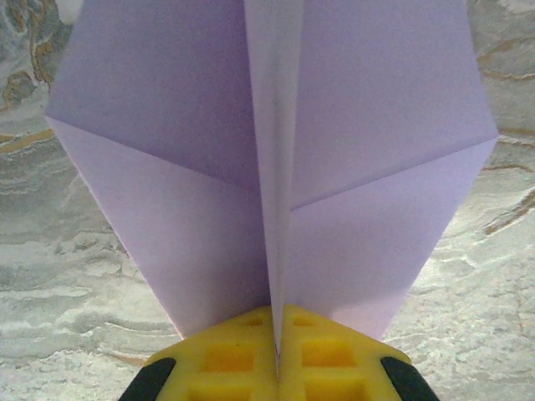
Query: How far apart sideways are the gripper tips and the paper plane seen at (209, 167), and in what direction? Give it in millimetres. Tell me briefly.
Result: About 15 mm left, I think.
Query: To point directly at the paper plane seen at (209, 167), which way does the arm need to shift in the wrist camera view, upward or downward? Tell me briefly.
Result: Up in the wrist-cam view.
